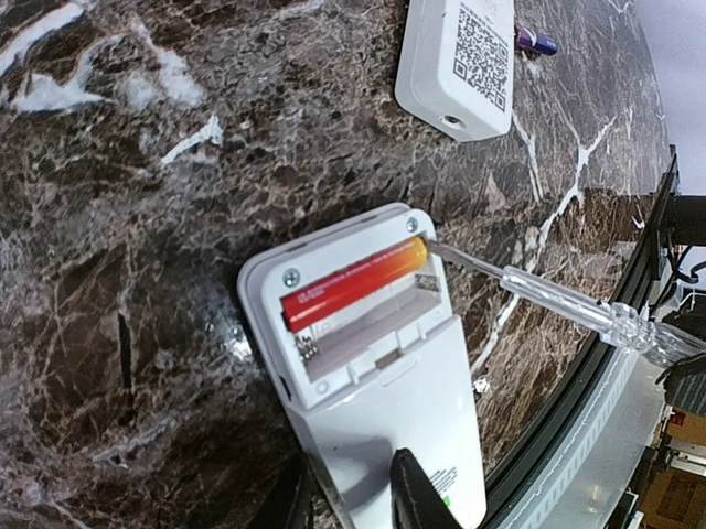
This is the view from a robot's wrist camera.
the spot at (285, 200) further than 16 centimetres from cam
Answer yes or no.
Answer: No
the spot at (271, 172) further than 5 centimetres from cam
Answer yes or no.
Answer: Yes
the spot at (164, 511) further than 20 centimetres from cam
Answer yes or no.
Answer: No
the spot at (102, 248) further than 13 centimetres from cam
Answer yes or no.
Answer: No
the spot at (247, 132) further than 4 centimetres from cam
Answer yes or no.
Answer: Yes
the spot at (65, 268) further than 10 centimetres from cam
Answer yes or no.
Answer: No
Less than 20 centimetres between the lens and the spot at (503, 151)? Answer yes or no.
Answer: Yes
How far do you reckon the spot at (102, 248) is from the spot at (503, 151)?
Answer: Looks like 14.2 centimetres.
